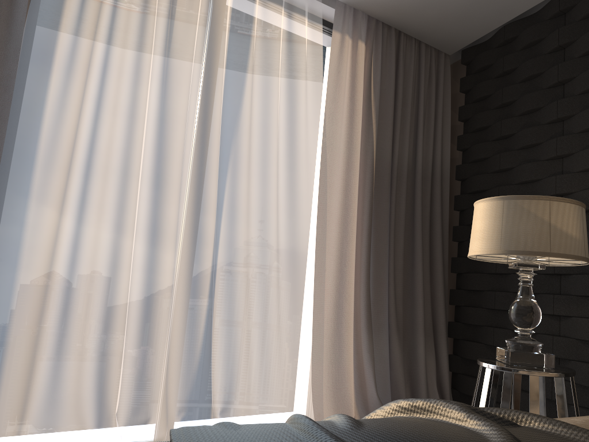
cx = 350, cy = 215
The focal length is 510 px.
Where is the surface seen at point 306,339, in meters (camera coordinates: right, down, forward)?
(-0.23, 0.66, 2.71)

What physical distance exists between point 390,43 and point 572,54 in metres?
1.09

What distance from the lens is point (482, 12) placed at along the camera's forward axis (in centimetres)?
296

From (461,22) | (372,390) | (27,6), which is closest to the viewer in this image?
(27,6)

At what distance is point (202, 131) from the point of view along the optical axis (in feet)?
8.05

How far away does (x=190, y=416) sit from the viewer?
230 cm

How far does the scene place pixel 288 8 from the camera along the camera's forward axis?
282 centimetres

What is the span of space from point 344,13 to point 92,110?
1.55 metres

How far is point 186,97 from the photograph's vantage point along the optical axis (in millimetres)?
2358

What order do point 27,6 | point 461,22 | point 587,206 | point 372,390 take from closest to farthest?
1. point 27,6
2. point 587,206
3. point 372,390
4. point 461,22

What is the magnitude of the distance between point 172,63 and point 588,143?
6.60ft

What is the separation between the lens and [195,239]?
2.39 m

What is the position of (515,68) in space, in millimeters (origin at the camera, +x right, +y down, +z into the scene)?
(967, -862, 2963)

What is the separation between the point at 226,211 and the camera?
2.52m

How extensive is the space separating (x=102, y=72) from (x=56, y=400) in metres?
1.37

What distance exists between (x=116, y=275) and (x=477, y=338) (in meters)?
1.96

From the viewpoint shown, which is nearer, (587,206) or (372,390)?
(587,206)

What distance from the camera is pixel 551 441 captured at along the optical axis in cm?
76

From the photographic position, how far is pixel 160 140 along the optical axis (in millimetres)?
2321

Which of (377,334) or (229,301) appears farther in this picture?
(377,334)

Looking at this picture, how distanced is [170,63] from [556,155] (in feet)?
6.36

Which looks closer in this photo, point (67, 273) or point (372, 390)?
point (67, 273)

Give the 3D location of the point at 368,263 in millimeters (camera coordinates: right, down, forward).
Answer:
(105, 263, 2816)
